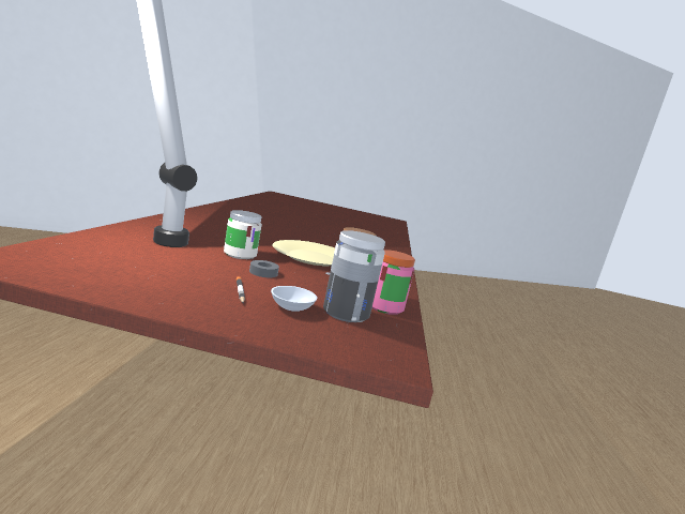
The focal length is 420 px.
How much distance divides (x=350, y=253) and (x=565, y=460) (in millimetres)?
1487

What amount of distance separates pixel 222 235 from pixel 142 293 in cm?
49.9

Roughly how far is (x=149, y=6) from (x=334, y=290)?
63.6 centimetres

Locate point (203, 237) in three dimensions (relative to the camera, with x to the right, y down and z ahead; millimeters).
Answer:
(-364, -52, 1113)

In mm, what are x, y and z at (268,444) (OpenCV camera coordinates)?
(-245, 618, 1393)

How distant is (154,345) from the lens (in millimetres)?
1846

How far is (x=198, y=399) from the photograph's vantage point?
1.54m

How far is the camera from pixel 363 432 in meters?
1.56

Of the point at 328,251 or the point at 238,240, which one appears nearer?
the point at 238,240

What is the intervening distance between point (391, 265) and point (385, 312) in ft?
0.31

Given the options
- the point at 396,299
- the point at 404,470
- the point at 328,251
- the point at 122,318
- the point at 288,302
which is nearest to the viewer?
the point at 122,318

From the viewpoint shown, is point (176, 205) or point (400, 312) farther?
point (176, 205)

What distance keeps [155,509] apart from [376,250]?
0.92m

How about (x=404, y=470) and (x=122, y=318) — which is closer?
(x=122, y=318)

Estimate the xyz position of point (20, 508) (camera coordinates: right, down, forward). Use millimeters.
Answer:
(-769, 600, 1013)

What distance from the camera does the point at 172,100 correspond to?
87.9 centimetres

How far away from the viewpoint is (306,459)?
53.65 inches

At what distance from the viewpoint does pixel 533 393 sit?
2.14 m

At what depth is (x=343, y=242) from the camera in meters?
0.74

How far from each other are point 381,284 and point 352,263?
0.12m

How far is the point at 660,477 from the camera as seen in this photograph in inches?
65.72

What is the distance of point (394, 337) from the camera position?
2.387 feet

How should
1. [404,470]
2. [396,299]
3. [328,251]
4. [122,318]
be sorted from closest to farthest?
1. [122,318]
2. [396,299]
3. [328,251]
4. [404,470]
